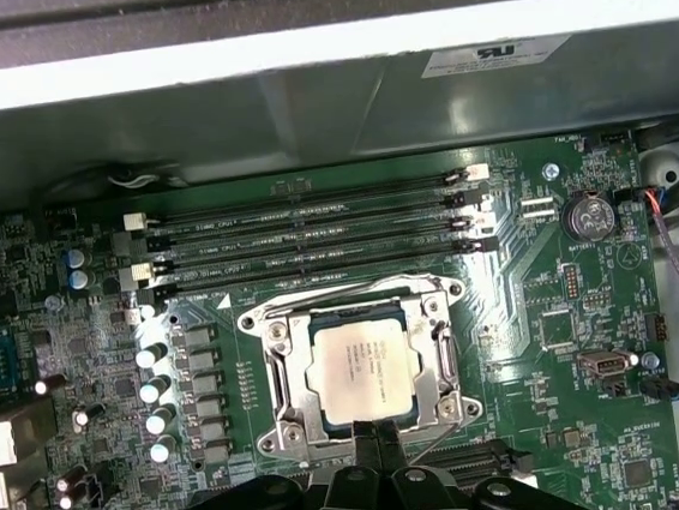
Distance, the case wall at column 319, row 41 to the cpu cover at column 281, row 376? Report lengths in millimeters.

167 millimetres.

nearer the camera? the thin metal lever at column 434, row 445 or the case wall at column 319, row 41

The case wall.

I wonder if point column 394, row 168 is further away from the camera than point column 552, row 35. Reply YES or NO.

YES.

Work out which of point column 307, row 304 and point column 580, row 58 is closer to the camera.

Point column 580, row 58.

